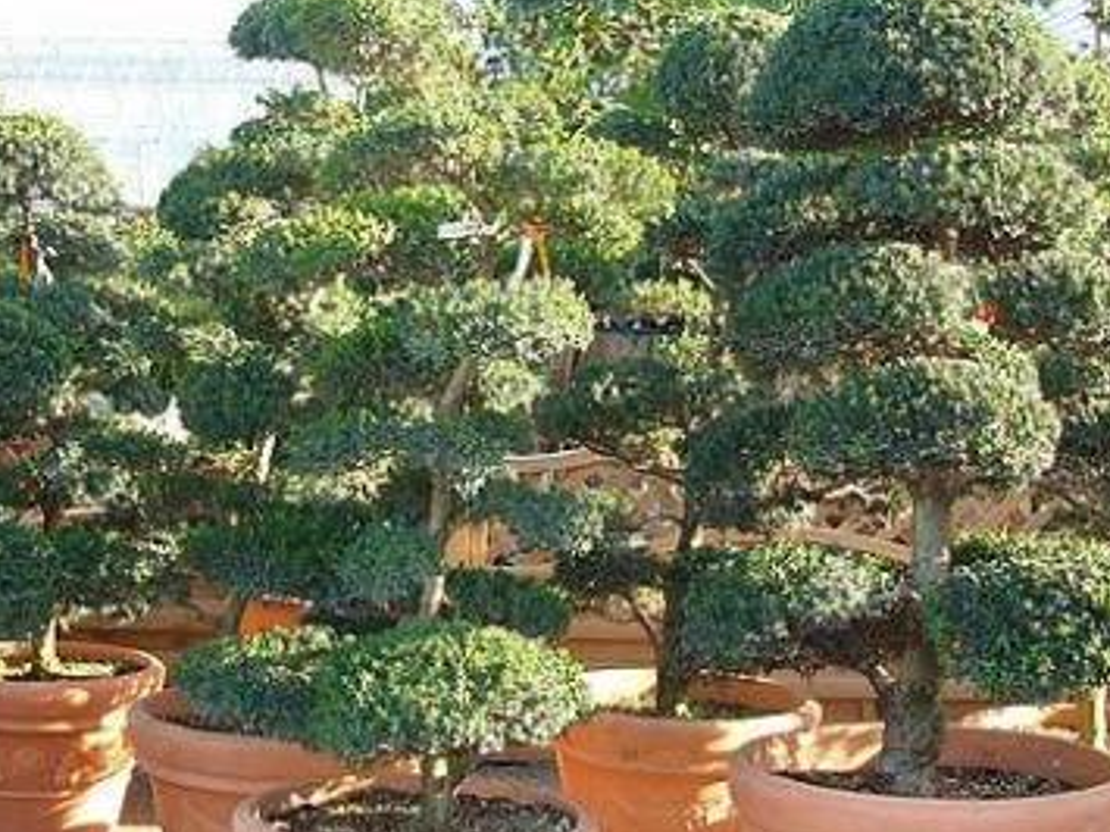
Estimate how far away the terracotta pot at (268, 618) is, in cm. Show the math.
Edges: (237, 620), (308, 609)
Physical span ≈ 17.4 cm
Span in pixels = √((308 − 237)² + (620 − 609)²) = 72 px
Focal length ≈ 2070 px
Depth = focal length × physical span / span in pixels = 2070 × 17.4 / 72 = 500.2 cm
